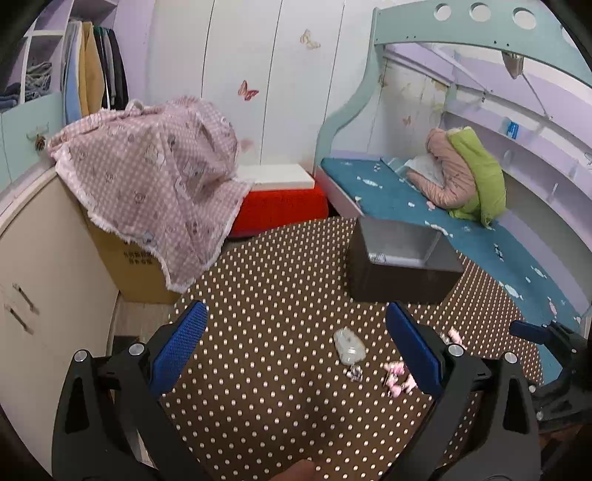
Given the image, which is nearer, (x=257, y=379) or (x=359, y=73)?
(x=257, y=379)

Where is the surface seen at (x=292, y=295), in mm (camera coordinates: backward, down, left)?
(-268, 68, 5)

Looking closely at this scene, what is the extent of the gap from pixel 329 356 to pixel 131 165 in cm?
71.7

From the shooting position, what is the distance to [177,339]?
0.075 m

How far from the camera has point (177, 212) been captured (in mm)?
660

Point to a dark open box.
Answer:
[401, 259]

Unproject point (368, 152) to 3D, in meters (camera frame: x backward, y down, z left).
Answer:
(-1.596, -0.655, -0.557)

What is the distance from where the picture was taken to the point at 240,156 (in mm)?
1379

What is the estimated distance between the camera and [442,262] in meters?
0.278

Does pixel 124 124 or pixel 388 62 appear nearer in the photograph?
pixel 124 124

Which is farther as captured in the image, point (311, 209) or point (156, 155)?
point (311, 209)

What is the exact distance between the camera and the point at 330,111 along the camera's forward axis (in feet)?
4.391

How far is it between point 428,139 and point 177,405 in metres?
1.722

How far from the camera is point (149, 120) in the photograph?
1.703 ft

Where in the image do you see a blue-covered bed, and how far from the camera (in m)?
(481, 229), 1.064 m

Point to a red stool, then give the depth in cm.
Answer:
(281, 207), 129.0 cm

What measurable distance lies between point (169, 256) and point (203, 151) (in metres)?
0.437

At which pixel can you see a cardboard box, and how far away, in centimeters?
(136, 266), 79.4 centimeters

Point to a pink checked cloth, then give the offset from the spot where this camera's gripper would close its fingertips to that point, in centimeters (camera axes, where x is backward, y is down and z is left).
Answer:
(155,178), offset (-45.3, -21.9, 43.2)

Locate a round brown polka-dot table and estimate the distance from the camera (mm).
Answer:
[281, 281], 283 mm

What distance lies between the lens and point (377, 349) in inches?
8.49

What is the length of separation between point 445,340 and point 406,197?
1176 mm

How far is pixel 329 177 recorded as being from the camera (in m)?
1.368
